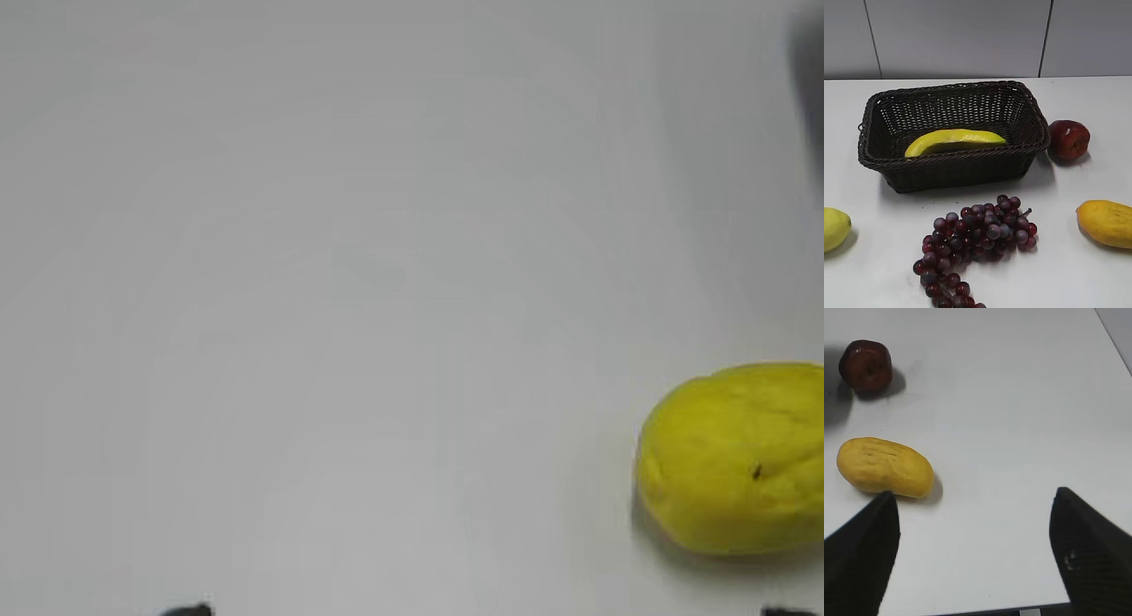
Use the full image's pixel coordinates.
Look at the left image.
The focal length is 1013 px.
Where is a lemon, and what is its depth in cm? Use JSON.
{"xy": [765, 455], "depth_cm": 31.3}
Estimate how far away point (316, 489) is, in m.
0.371
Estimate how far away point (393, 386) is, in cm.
39.1
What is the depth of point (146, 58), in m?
0.478
